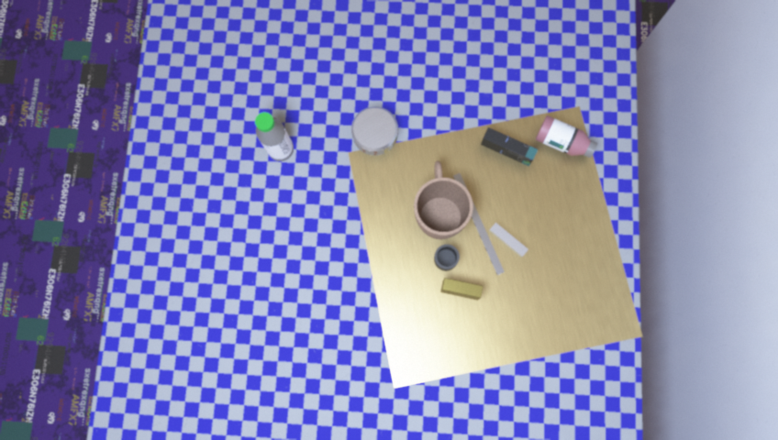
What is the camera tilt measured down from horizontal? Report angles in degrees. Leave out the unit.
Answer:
79
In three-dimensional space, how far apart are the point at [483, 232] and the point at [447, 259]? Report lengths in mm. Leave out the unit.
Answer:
82
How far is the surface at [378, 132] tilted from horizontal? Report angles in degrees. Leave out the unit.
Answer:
0
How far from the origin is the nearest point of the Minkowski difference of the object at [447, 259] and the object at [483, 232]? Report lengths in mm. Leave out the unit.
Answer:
52
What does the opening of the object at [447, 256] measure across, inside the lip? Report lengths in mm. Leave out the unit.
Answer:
35
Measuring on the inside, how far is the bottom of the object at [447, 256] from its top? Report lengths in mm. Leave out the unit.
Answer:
30
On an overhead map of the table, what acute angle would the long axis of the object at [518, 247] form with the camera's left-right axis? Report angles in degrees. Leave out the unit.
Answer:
41
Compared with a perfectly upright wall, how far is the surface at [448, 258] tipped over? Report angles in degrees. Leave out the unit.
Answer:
89
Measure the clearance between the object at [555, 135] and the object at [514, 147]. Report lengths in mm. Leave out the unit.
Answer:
22
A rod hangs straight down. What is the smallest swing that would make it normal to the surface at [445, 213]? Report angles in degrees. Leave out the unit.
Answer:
0
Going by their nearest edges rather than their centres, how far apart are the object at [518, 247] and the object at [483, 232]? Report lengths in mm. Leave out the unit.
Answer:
6
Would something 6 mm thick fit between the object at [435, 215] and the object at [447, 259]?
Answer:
Yep
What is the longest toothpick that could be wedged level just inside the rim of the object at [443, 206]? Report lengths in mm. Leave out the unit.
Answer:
89
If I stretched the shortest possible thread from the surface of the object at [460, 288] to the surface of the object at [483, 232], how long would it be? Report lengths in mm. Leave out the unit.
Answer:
39
